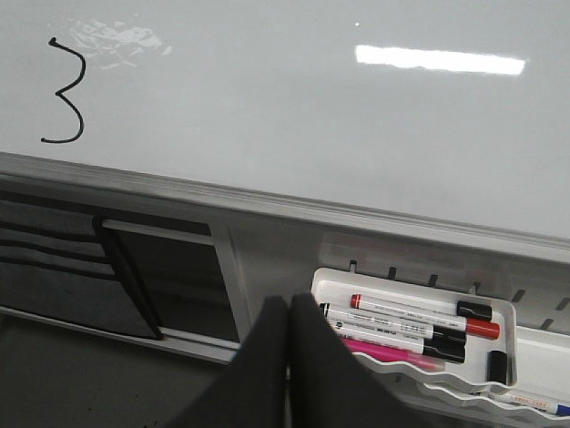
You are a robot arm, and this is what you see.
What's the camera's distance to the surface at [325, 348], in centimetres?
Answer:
Approx. 8.6 cm
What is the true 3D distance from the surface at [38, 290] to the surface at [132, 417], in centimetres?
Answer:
Approx. 53.8 cm
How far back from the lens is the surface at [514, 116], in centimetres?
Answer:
Approx. 30.2 cm
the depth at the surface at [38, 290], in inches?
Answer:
Approx. 26.3 in
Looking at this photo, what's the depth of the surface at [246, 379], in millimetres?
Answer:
Approx. 76 mm
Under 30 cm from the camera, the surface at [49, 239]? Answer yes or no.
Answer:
No
